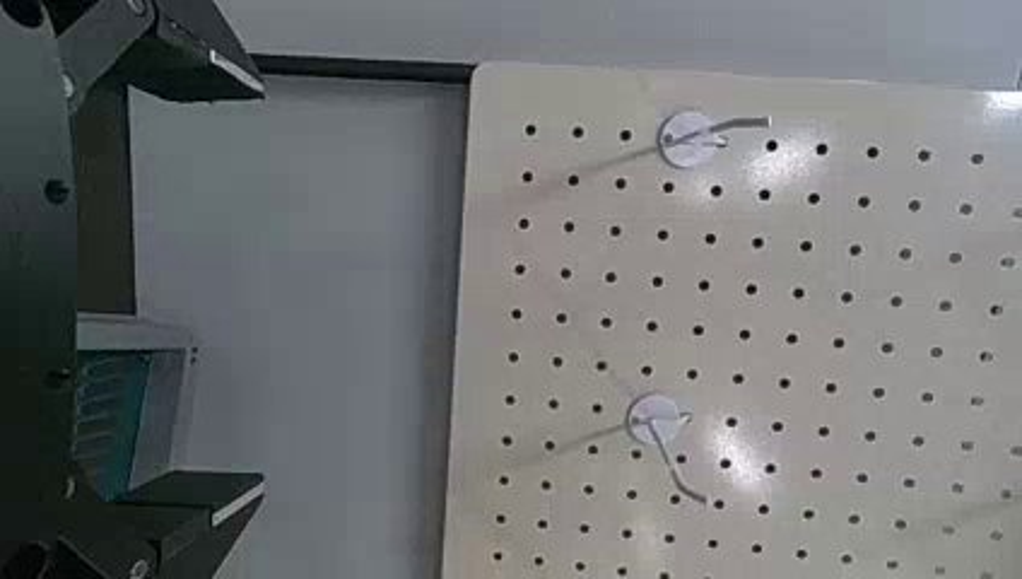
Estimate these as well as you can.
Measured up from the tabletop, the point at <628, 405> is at 31 mm.
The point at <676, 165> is 31 mm above the tabletop.
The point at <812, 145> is 31 mm above the tabletop.
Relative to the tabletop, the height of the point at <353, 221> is 0 mm.
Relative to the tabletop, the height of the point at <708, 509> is 31 mm.
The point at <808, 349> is 31 mm above the tabletop.
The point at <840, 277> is 31 mm above the tabletop.
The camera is 364 mm above the tabletop.
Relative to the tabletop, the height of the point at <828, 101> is 30 mm.
